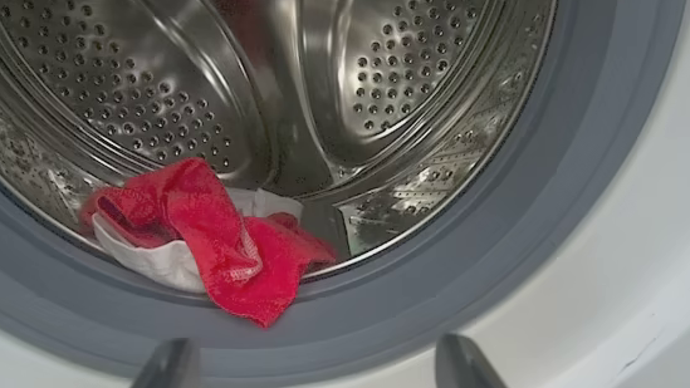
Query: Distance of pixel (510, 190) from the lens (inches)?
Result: 11.6
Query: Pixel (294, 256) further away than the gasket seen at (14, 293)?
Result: Yep.
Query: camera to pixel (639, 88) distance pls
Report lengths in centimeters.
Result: 26.0
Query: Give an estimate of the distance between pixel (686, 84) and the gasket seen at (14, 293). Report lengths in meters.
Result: 0.303
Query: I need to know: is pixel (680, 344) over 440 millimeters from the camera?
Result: Nope.
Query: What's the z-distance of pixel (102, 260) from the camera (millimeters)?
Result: 335
